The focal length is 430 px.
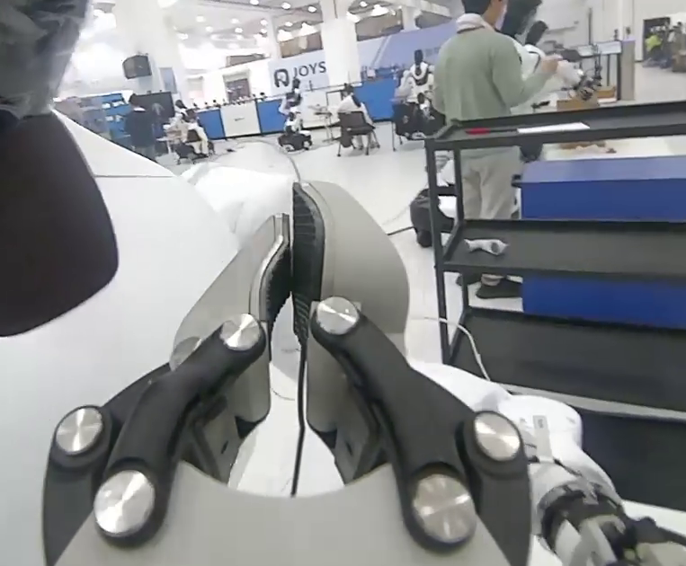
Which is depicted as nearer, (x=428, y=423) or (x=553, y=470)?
(x=428, y=423)

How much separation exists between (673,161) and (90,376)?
2226 mm

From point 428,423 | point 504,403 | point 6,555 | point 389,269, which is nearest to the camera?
point 428,423

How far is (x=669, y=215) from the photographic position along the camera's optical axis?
1.556m

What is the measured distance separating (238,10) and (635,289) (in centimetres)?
592.0

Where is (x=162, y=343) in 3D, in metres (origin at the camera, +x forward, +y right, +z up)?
(0.202, -0.084, -0.029)

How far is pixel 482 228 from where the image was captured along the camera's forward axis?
1.532 meters

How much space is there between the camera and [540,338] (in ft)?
5.154

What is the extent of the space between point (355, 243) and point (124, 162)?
0.205 m

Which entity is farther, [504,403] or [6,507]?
[504,403]

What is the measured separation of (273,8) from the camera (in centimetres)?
551.3

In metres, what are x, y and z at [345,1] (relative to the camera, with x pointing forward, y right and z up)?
(5.542, 0.141, 3.965)

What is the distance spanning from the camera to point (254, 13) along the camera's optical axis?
549.5 cm

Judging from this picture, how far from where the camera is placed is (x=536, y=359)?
4.829ft

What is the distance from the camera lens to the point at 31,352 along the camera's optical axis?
0.151m

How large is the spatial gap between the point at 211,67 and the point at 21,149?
6.545m

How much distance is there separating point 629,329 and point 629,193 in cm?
47.1

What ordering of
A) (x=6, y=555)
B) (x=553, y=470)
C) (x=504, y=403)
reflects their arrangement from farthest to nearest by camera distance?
(x=504, y=403)
(x=553, y=470)
(x=6, y=555)

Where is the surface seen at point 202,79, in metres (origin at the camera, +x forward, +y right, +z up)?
(5.531, -1.900, 2.892)

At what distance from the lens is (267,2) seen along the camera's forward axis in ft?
17.869

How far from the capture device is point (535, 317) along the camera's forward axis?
5.542 ft

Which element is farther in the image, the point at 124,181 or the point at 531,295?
the point at 531,295

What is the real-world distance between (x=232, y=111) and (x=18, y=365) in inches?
244.48
